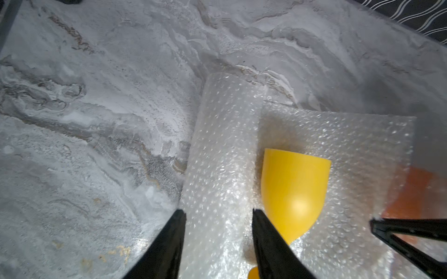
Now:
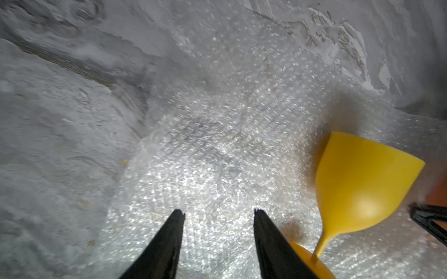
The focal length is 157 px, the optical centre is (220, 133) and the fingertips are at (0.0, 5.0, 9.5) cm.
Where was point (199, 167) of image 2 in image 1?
[162, 197]
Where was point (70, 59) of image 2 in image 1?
[58, 124]
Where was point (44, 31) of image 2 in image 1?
[42, 107]
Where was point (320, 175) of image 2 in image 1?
[263, 190]
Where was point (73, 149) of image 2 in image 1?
[54, 193]
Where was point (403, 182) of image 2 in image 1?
[318, 182]
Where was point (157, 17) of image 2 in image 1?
[123, 87]
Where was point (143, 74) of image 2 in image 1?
[113, 128]
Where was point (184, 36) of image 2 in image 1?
[143, 97]
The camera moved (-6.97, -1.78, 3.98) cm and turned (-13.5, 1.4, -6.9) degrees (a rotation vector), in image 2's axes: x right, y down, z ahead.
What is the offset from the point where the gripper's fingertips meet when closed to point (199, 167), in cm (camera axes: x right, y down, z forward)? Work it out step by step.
Match in image 1: (162, 197)
Lens distortion: small
Without the rotation = (162, 197) rotated by (13.5, -1.4, 6.9) degrees = (156, 150)
Parallax in x = 156 − 199 = -43 px
Pixels from centre = 156 − 220 = -64 px
Depth = (focal length × move right − pixels from centre × move ahead) / parallax = (157 × (-6.97) − (-64) × 3.98) / (-43) = (-1094.29 − (-254.72)) / (-43) = -839.57 / (-43) = 19.5 cm
Right of the camera ≈ -2.6 cm
Down from the camera ≈ 3.9 cm
Offset = (right, down, depth) − fingertips = (-2.6, 3.9, 19.5) − (0.0, 5.0, 9.5) = (-2.6, -1.1, 10.0) cm
Between the fingers? no
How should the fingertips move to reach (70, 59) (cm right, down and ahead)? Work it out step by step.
Match in image 1: (58, 124)
Lens distortion: small
Without the rotation = (58, 124) rotated by (13.5, -1.4, 6.9) degrees = (45, 63)
Parallax in x = 45 − 70 = -25 px
Pixels from centre = 45 − 220 = -175 px
Depth = (focal length × move right − pixels from centre × move ahead) / parallax = (157 × (-6.97) − (-175) × 3.98) / (-25) = (-1094.29 − (-696.5)) / (-25) = -397.79 / (-25) = 15.9 cm
Right of the camera ≈ -15.4 cm
Down from the camera ≈ -7.1 cm
Offset = (right, down, depth) − fingertips = (-15.4, -7.1, 15.9) − (0.0, 5.0, 9.5) = (-15.4, -12.1, 6.4) cm
Between the fingers? no
